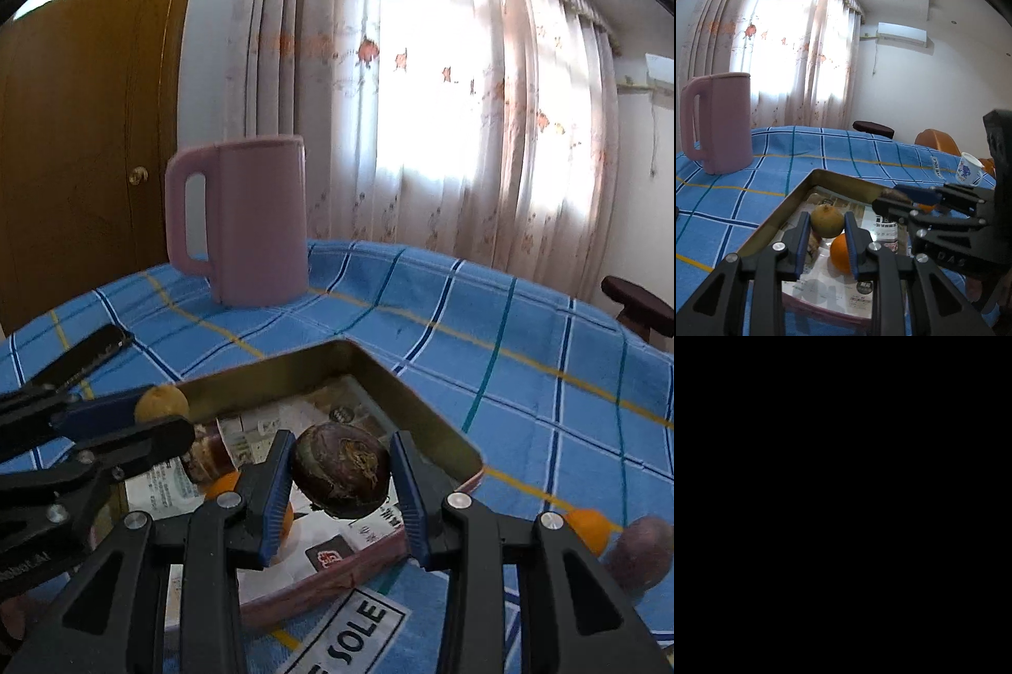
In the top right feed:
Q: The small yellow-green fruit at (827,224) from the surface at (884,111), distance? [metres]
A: 2.598 m.
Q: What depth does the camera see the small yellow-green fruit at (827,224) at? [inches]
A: 4.1 in.
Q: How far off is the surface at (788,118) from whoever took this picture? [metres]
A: 1.317 m.
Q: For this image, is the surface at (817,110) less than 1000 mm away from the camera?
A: No.
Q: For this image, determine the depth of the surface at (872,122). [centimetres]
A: 253.0 cm.
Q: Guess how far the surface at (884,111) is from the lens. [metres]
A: 2.416 m.
